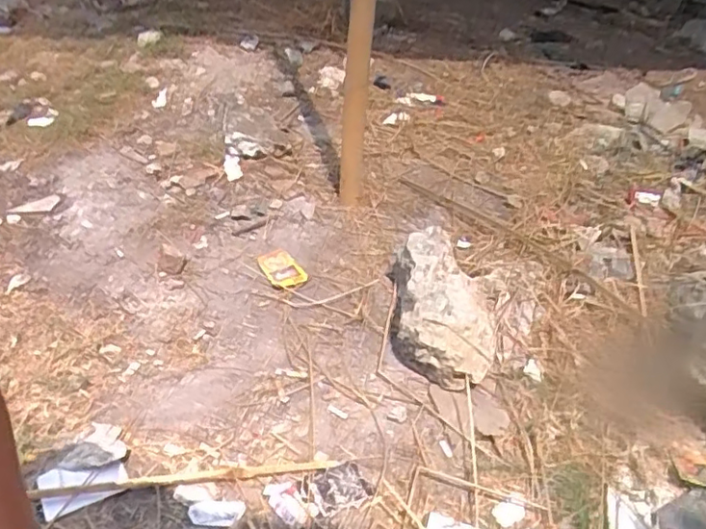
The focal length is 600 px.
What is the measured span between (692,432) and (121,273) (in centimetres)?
99.0

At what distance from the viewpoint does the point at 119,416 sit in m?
0.886

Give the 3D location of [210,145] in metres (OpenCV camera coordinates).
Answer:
(-0.338, -0.282, 1.416)

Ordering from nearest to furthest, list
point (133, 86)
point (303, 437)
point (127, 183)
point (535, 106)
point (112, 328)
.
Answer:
1. point (303, 437)
2. point (112, 328)
3. point (127, 183)
4. point (133, 86)
5. point (535, 106)

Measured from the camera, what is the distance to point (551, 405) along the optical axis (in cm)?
95.5

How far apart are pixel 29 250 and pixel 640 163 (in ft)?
4.532

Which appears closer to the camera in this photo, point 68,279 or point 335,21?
point 68,279

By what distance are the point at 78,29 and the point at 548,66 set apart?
144.1 centimetres

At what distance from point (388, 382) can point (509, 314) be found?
25.9 cm

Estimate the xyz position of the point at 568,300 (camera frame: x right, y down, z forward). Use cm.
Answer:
(40.2, 6.7, 111.3)

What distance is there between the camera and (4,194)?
1.242m

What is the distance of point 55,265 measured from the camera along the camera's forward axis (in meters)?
1.105

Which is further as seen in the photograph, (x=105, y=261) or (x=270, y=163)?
(x=270, y=163)

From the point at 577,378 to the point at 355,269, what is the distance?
44.5 centimetres

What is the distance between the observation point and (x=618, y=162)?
147.4cm

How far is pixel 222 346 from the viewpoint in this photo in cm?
101.1

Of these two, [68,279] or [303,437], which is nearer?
[303,437]

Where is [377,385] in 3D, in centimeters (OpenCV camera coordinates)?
(3.9, 19.7, 97.5)

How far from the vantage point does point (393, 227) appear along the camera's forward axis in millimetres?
1272

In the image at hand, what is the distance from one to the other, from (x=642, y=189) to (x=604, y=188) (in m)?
0.083

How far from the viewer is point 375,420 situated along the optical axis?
92.3 cm

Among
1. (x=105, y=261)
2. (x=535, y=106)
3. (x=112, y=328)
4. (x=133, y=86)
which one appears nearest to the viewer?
(x=112, y=328)

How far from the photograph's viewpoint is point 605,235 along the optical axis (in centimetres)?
122.8
